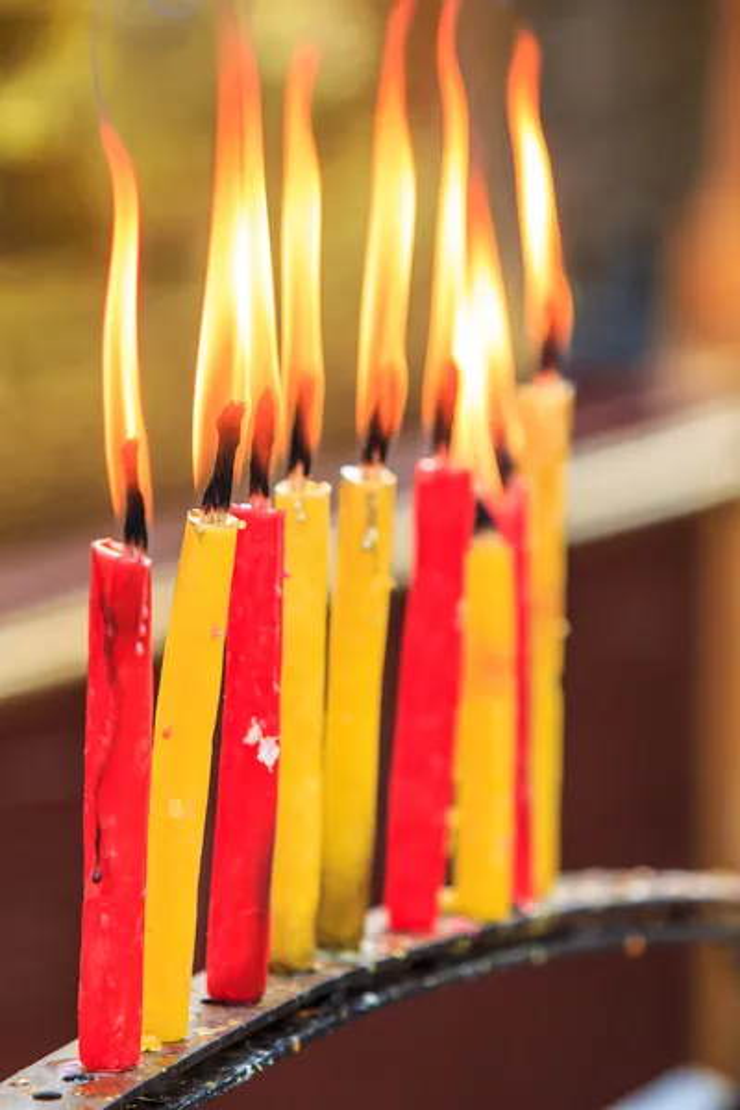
camera-nearest of the red candle at <115, 678> and the point at <491, 927>:
red candle at <115, 678>
direct distance the lit candle at <250, 604>–the red candle at <115, 678> (meters):
0.038
the candle at <197, 587> camera depth (meters):
0.593
